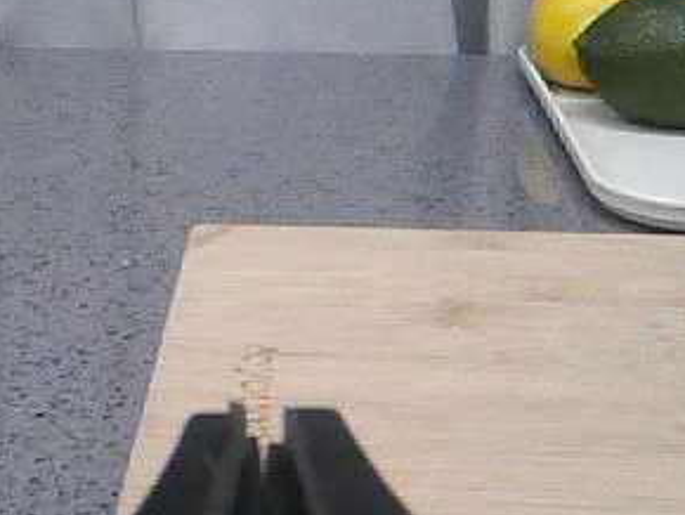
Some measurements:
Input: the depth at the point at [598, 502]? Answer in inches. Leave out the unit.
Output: 10.0
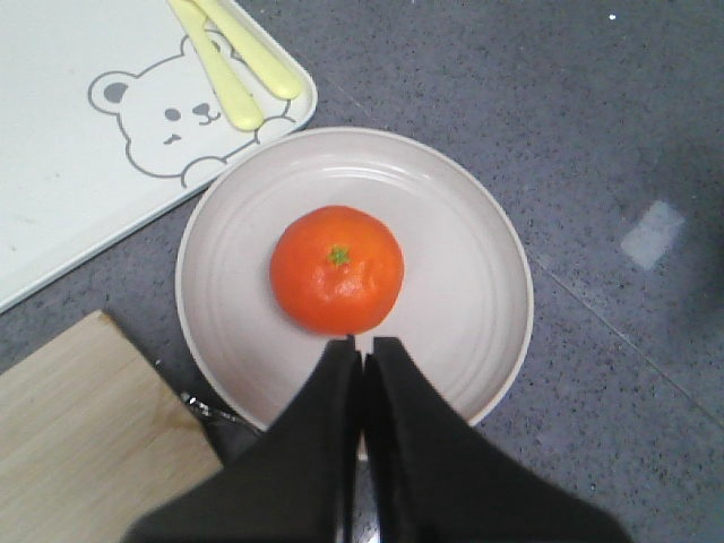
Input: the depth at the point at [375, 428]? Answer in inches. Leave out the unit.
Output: 4.1
